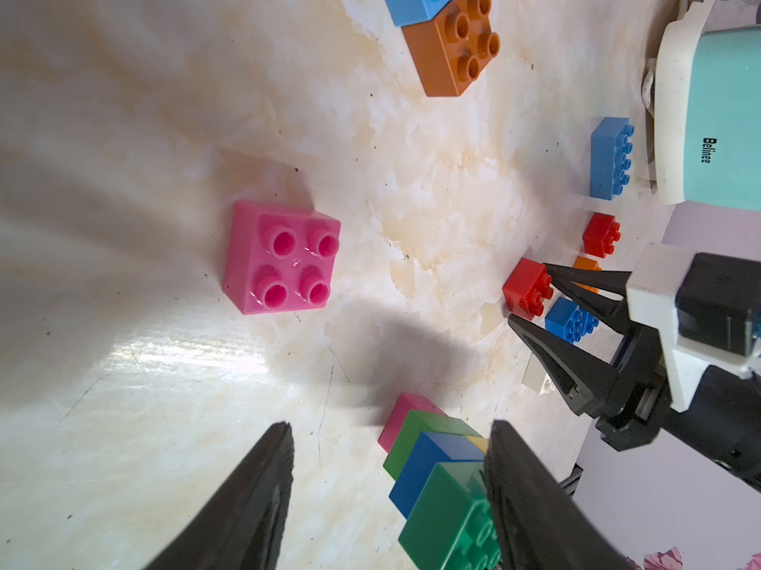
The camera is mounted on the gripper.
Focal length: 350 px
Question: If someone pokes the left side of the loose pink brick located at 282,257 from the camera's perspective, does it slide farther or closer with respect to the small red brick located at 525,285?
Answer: closer

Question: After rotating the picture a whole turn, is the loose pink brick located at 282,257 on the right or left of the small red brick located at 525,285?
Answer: left

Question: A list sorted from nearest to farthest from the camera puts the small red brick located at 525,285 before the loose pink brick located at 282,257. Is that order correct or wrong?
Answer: wrong

